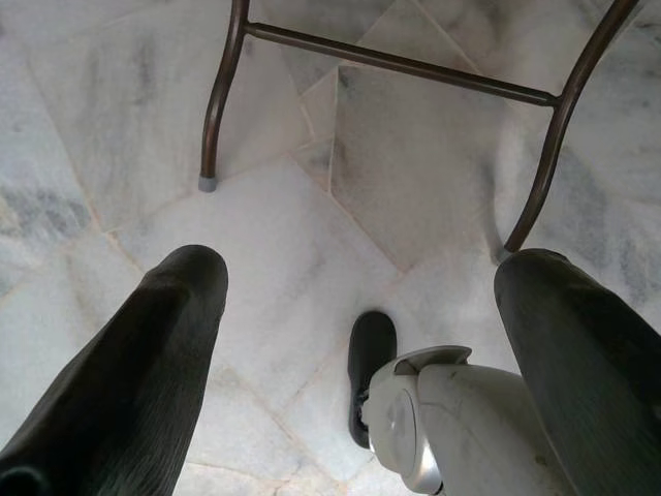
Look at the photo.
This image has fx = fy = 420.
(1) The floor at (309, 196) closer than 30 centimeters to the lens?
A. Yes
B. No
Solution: B
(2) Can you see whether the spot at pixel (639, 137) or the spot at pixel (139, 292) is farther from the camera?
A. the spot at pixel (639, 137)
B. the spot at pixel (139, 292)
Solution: A
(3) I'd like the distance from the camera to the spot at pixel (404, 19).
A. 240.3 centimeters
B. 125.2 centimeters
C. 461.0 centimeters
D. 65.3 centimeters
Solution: D
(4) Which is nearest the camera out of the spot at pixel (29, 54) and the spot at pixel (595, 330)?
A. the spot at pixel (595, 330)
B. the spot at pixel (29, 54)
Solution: A
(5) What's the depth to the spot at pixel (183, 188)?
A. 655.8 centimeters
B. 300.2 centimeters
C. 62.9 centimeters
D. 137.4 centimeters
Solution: C
